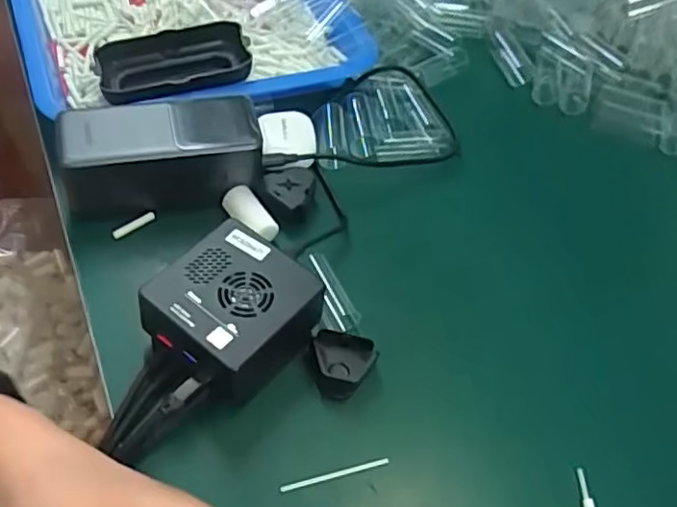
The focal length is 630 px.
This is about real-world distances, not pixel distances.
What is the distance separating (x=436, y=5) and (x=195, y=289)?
393 mm

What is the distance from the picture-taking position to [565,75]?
56.6 cm

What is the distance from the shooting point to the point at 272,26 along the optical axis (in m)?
0.556

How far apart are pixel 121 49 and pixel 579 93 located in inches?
14.30

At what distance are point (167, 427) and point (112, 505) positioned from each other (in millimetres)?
134

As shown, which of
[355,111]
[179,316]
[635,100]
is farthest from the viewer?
[635,100]

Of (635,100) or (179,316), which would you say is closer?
(179,316)

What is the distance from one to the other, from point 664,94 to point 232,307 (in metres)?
0.415

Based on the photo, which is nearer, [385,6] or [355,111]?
[355,111]

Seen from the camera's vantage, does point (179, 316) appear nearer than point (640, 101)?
Yes

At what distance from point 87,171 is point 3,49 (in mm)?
614

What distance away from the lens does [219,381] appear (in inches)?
13.02

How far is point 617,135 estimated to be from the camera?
531 millimetres

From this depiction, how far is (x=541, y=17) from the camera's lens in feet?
2.024

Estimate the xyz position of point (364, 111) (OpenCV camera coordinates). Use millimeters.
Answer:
(15, -109, 522)

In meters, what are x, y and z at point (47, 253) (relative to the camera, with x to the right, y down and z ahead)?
(-0.499, 0.002, 1.008)

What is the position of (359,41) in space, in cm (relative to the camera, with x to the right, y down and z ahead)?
(1.0, -15.9, 50.8)

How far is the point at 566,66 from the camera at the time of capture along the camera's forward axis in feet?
1.876

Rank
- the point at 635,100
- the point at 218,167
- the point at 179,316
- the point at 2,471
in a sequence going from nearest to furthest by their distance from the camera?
the point at 2,471 → the point at 179,316 → the point at 218,167 → the point at 635,100

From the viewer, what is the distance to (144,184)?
1.314 ft

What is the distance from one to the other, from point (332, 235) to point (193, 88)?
0.502ft

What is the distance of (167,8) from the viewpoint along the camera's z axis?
1.816ft

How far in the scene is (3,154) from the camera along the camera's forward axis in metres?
1.221
